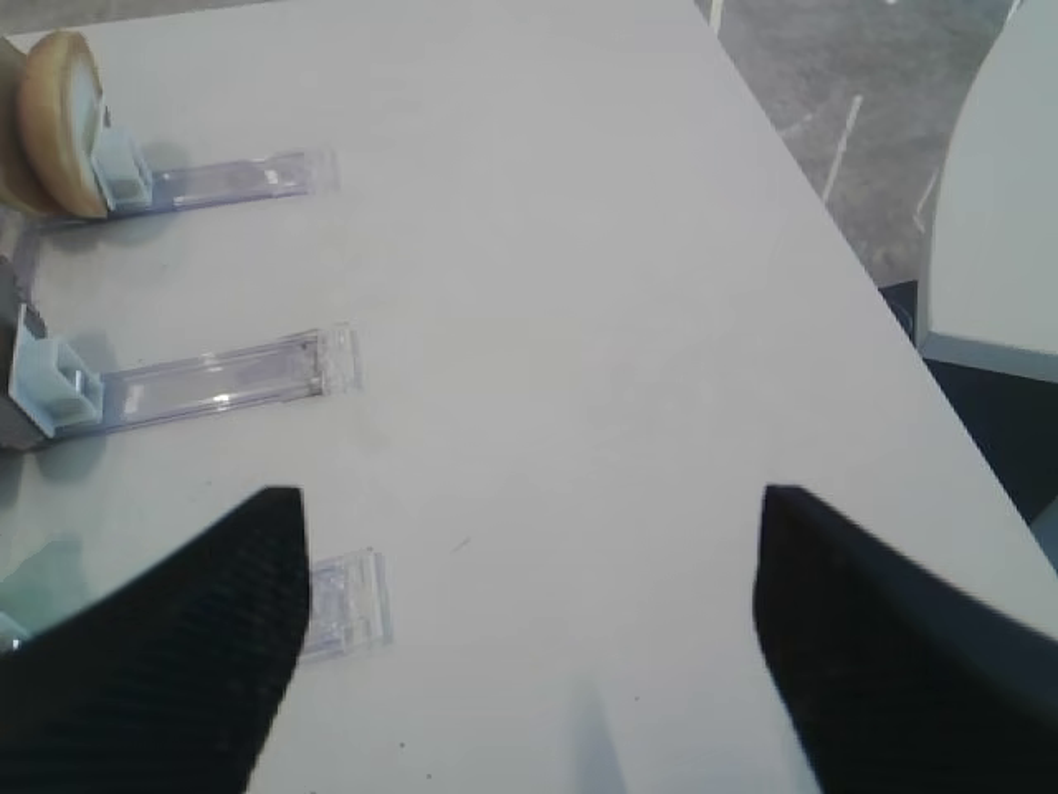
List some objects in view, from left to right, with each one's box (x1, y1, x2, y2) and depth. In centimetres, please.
white table: [0, 0, 1058, 794], 42.5 cm
clear plastic rail: [40, 149, 339, 233], 48.9 cm
clear plastic rail: [56, 324, 359, 438], 40.1 cm
clear plastic rail: [301, 549, 393, 660], 32.4 cm
white table: [917, 2, 1058, 380], 49.9 cm

